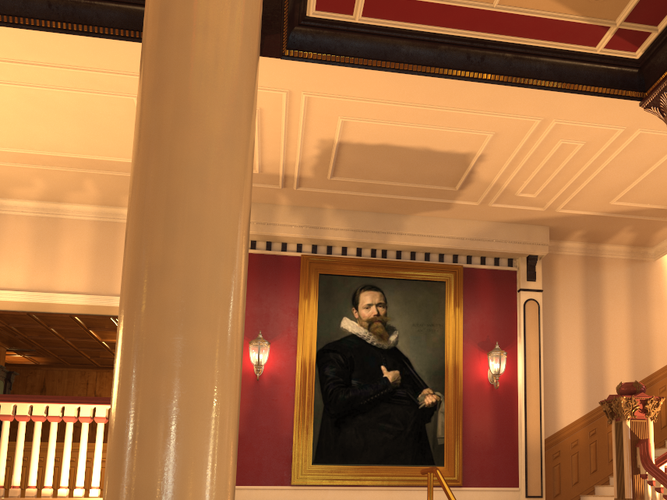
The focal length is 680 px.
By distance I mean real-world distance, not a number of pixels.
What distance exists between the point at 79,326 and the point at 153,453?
410 inches

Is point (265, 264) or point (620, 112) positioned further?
point (265, 264)

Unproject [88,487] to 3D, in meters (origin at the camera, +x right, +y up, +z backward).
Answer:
(-5.18, -5.02, -14.26)

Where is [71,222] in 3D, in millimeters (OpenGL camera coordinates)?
(-3853, 354, -10647)

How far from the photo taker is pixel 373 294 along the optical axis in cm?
1044

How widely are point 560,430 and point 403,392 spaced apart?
2690 millimetres

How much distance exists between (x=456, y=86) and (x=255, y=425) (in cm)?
528

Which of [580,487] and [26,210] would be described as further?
[26,210]

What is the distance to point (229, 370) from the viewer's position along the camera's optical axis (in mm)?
1896

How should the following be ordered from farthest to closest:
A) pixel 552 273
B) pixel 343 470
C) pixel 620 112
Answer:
pixel 552 273
pixel 343 470
pixel 620 112

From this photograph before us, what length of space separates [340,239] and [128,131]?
10.7 ft

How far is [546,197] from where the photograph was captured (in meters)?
9.74

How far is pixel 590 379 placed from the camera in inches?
416

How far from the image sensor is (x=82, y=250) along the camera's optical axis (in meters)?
10.5

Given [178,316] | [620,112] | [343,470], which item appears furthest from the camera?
[343,470]

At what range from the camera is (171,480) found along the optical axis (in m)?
1.71

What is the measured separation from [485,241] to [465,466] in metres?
3.46

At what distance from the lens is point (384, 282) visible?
1052 cm

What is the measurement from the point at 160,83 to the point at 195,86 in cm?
10

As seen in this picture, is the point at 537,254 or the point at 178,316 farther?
the point at 537,254

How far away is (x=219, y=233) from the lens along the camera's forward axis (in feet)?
6.49

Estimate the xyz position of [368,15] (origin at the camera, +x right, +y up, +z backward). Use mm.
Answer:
(285, 1969, -6323)

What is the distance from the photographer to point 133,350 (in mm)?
1845
